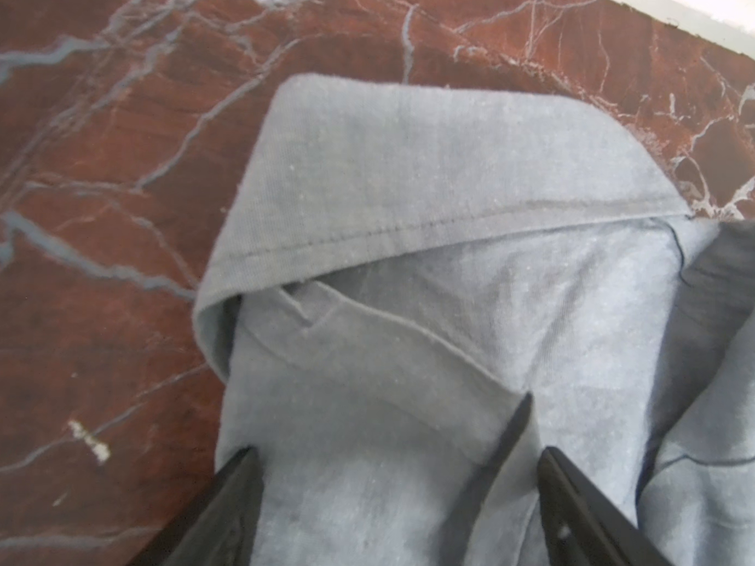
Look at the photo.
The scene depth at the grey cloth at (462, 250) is 11.2 cm.
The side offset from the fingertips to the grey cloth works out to 2.0 cm right.
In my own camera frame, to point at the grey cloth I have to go up.
